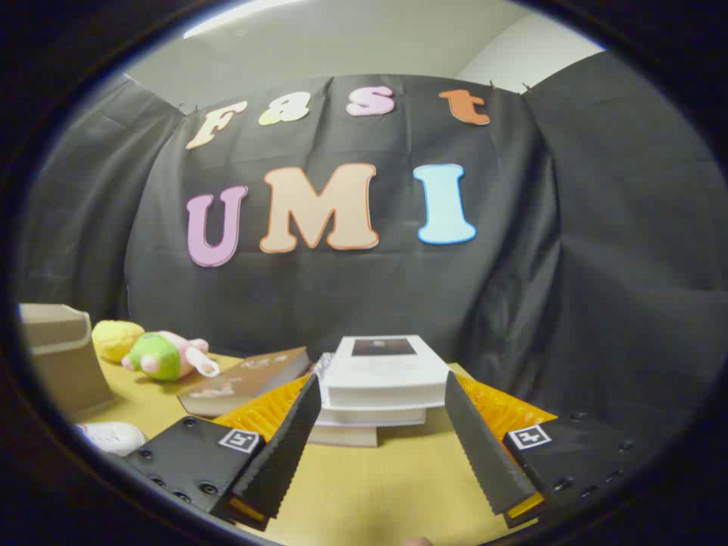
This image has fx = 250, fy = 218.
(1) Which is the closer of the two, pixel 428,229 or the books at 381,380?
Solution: the books at 381,380
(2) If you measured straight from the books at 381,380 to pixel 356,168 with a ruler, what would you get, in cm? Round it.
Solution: 74 cm
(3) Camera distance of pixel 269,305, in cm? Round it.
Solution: 77 cm
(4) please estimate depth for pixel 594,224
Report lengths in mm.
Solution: 491 mm
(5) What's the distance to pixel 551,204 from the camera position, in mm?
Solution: 642 mm
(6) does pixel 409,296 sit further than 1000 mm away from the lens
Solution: no
